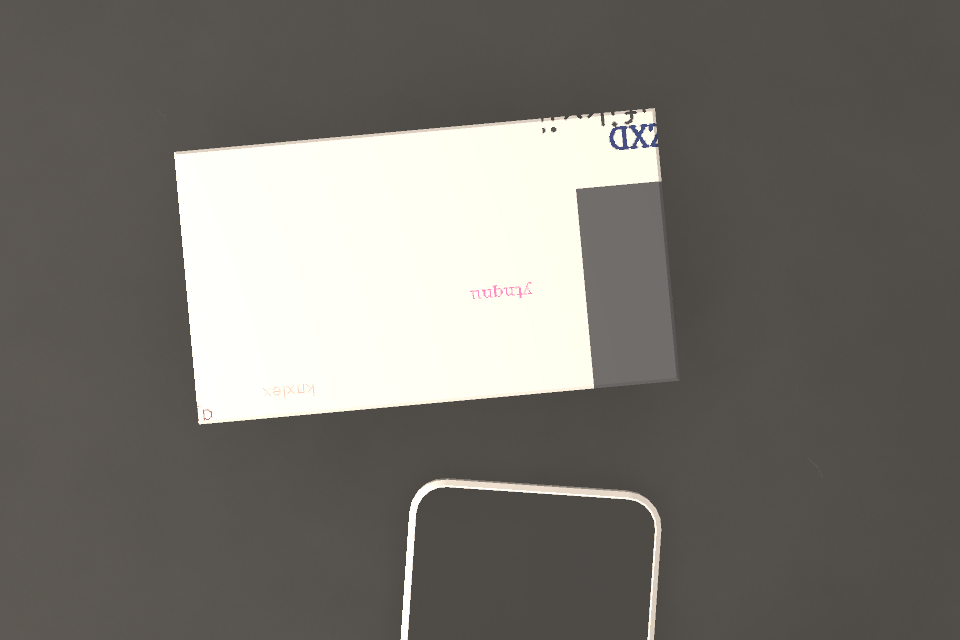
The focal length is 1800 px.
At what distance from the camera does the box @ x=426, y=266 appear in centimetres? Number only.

44.5

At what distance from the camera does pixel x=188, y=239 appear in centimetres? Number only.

44.5

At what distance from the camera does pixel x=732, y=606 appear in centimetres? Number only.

52.4

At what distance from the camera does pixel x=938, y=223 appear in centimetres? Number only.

52.4

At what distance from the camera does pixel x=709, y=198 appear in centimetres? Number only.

52.4

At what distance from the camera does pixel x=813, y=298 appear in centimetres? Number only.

52.4

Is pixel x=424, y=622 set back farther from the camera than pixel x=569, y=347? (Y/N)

Y

